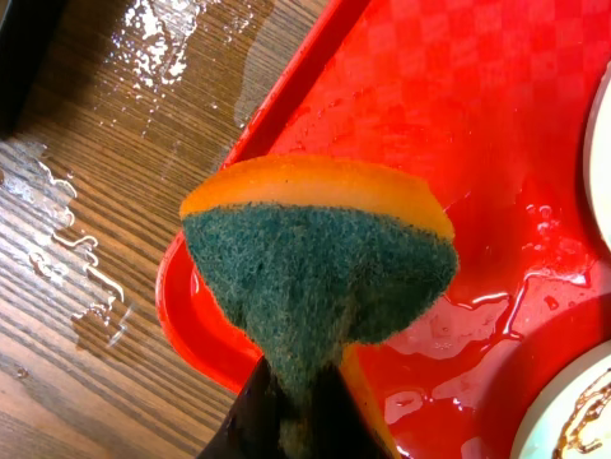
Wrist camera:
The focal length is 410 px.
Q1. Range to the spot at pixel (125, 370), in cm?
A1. Approx. 22.9 cm.

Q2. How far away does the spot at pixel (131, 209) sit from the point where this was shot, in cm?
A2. Approx. 20.9 cm.

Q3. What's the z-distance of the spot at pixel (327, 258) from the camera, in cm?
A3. Approx. 7.5 cm.

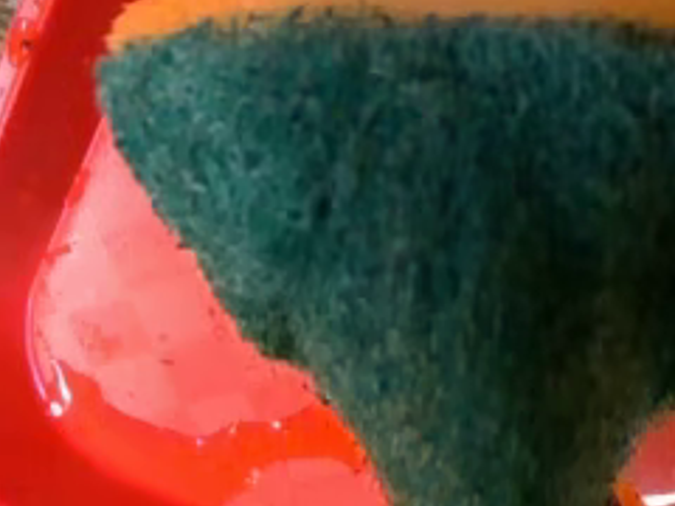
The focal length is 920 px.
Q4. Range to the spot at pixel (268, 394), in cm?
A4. Approx. 18.1 cm.

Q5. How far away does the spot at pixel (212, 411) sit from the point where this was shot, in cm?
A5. Approx. 18.4 cm.

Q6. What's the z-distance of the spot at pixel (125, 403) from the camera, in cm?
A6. Approx. 18.4 cm.

